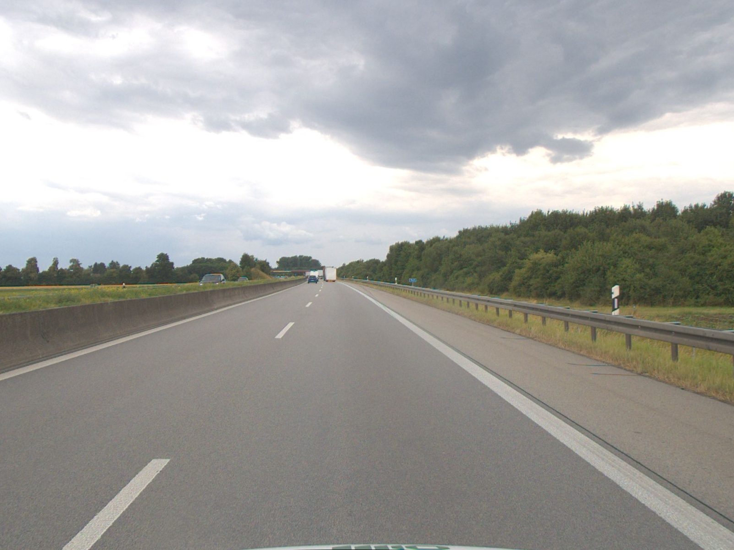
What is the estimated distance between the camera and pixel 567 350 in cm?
1542

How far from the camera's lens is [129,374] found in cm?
1151

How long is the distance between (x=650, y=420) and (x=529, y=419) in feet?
4.25

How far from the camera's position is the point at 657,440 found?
708 centimetres

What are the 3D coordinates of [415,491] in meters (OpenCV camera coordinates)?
(0.35, 1.50, 5.41)

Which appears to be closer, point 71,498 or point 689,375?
point 71,498

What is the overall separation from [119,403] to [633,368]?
8.25 m

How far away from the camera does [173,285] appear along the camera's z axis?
3131 centimetres

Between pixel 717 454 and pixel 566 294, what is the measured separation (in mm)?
75743

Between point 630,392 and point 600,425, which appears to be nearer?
point 600,425

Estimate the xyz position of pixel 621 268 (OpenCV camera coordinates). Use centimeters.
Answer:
(2369, -59, 6942)

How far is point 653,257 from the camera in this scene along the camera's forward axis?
71.1 metres

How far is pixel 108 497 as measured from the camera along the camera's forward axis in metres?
5.16

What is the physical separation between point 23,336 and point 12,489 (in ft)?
27.8

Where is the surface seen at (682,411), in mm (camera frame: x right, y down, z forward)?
(3637, 1499, 8615)

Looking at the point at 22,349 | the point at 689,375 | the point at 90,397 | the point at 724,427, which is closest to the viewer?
the point at 724,427

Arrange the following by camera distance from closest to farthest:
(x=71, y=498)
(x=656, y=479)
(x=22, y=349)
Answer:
(x=71, y=498) < (x=656, y=479) < (x=22, y=349)

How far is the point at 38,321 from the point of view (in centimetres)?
1375

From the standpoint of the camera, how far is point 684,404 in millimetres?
9007

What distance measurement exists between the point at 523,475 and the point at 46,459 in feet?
12.9

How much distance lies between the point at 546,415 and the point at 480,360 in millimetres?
5334

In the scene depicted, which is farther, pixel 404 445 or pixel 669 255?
pixel 669 255

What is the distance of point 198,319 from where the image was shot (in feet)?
86.1
